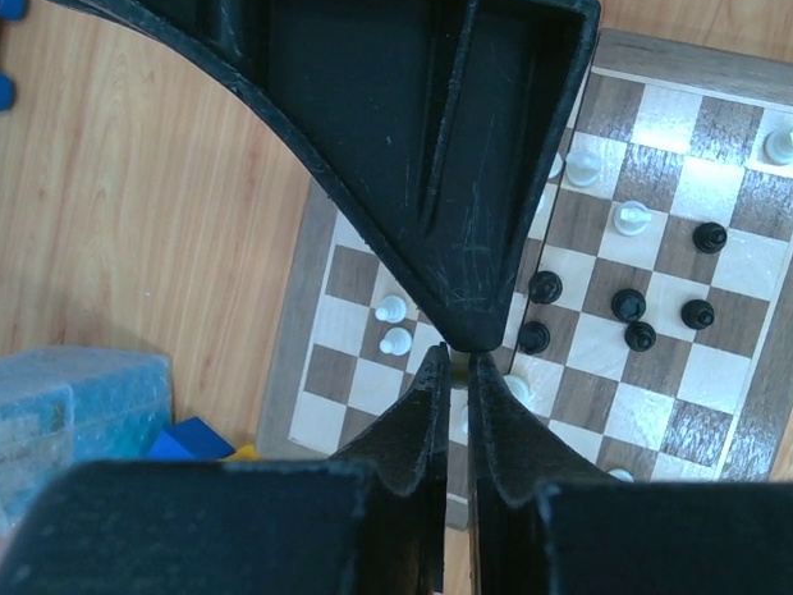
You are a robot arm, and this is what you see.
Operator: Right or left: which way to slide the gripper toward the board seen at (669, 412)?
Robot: Right!
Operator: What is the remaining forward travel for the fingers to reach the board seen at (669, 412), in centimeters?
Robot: 5.5 cm along the approach axis.
